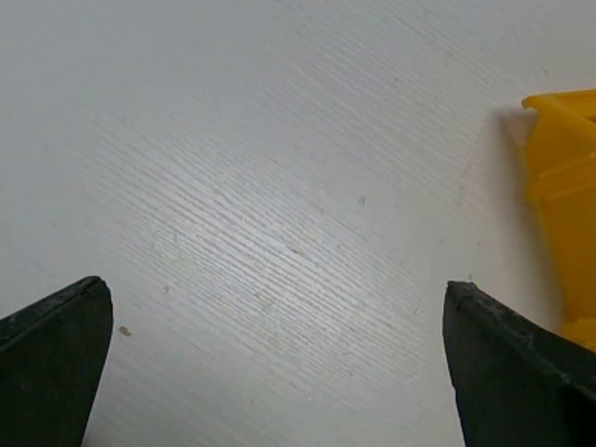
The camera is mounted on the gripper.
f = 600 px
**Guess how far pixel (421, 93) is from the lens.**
37.8 cm

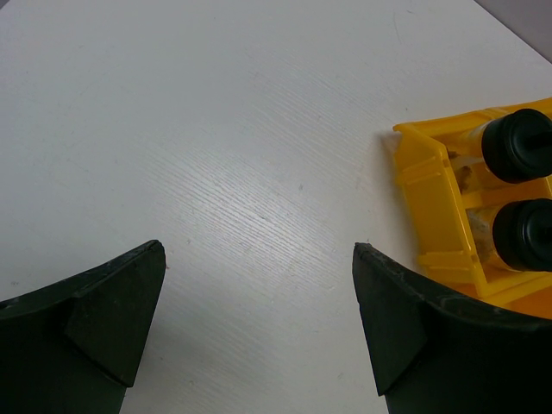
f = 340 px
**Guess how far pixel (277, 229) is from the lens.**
33.6 cm

